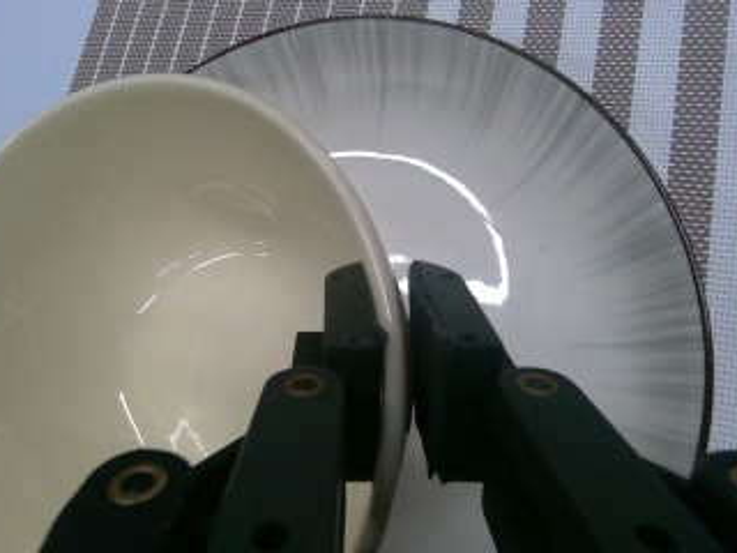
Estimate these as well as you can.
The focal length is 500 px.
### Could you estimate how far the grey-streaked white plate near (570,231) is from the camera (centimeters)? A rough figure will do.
13

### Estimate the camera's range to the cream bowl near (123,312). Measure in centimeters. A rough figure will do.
14

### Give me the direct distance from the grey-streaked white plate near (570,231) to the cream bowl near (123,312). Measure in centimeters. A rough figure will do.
13

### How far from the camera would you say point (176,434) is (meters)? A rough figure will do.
0.15

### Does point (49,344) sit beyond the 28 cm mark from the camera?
No

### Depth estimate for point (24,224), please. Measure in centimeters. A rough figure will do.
11

